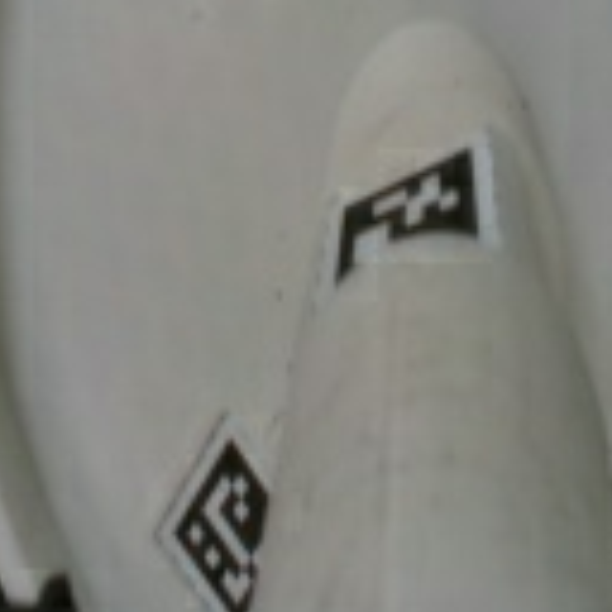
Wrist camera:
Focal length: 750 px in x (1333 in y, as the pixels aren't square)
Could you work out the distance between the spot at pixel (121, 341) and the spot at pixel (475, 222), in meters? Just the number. 0.093
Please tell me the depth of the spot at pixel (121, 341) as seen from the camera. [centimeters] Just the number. 16.5
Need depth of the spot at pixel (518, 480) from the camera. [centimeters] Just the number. 6.6
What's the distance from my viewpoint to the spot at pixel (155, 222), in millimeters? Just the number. 158
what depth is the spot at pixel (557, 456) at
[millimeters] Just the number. 71
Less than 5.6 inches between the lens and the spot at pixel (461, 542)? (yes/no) Yes
